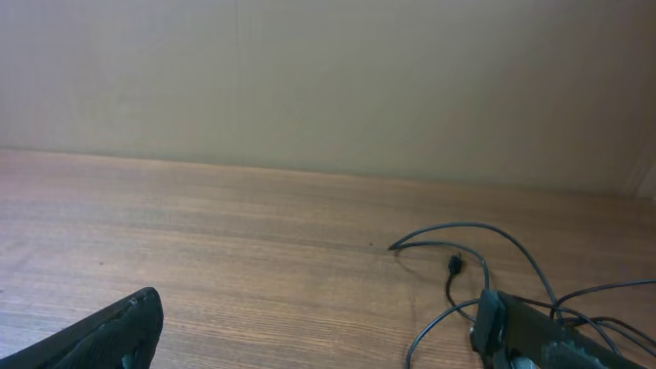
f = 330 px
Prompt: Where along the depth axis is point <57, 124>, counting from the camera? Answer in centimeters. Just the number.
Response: 66.5

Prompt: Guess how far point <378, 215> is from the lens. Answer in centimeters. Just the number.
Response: 50.5

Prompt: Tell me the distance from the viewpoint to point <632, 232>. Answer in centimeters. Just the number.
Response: 48.6

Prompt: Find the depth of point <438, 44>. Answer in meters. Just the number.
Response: 0.537

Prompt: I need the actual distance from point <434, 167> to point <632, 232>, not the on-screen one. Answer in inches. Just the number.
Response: 12.0

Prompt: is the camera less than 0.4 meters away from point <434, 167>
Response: No

